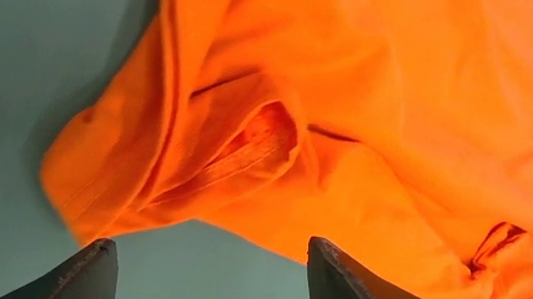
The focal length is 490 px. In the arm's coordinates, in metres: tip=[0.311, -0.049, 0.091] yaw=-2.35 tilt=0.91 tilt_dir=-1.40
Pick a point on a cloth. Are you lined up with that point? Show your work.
Cloth: at (363, 71)
Spot straight below the gripper: (126, 215)
Error right in the image ≈ 0.128 m
Error up in the image ≈ 0.059 m
Image right, in the arm's axes = (cos(yaw), sin(yaw)) = (cos(-2.35), sin(-2.35)) = (-0.703, -0.711)
Image up, in the arm's axes = (-sin(yaw), cos(yaw)) = (0.711, -0.703)
Move = error right × image right + error up × image up = 0.128 × (-0.703, -0.711) + 0.059 × (0.711, -0.703) = (-0.048, -0.132) m
Target = tip + move = (0.311, -0.049) + (-0.048, -0.132) = (0.263, -0.181) m
Distance to move = √((-0.048)² + (-0.132)²) = 0.140 m
Lined up (within 0.02 m)? 0.140 ≥ 0.02, so no
